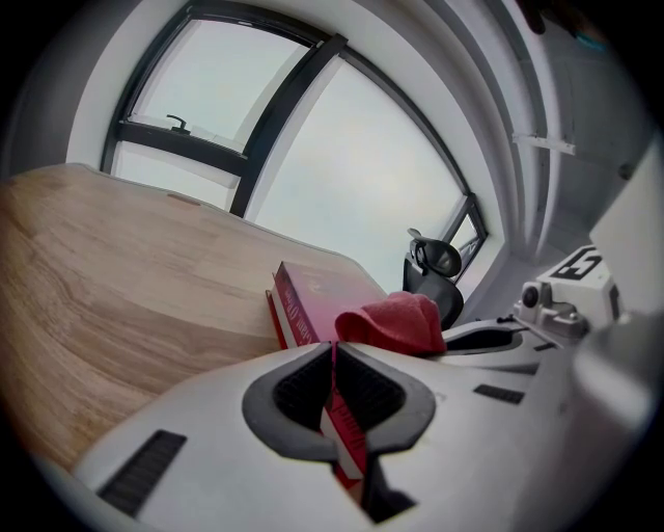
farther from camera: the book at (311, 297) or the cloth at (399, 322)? the book
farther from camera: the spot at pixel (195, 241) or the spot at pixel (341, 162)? the spot at pixel (341, 162)
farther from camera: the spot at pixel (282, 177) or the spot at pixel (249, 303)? the spot at pixel (282, 177)
